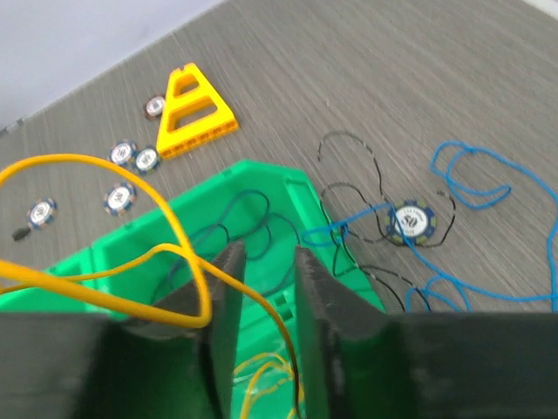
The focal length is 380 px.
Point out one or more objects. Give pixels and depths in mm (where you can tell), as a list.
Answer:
- yellow cable (70, 159)
- poker-chip disc (411, 221): 312 mm
- black cable (377, 168)

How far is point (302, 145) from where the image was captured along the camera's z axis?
0.385m

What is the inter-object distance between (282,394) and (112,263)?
0.537ft

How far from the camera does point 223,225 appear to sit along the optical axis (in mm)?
326

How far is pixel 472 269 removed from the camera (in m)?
0.283

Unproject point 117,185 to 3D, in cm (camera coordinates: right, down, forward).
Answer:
(-18.7, -2.8, 43.2)

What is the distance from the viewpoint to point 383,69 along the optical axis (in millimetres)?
401

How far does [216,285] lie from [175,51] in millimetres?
511

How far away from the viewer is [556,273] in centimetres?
26.5

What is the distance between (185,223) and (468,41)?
336 mm

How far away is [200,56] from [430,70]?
0.296 meters

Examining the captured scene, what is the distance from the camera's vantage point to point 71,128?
516 mm

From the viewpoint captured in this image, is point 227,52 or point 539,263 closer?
point 539,263

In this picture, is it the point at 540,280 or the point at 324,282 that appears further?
the point at 540,280

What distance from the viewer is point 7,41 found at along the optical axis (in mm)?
545

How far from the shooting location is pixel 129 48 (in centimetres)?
61.9

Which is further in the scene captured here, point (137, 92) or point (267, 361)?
point (137, 92)

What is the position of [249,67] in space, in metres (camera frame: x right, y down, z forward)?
(-0.036, -0.175, 0.466)
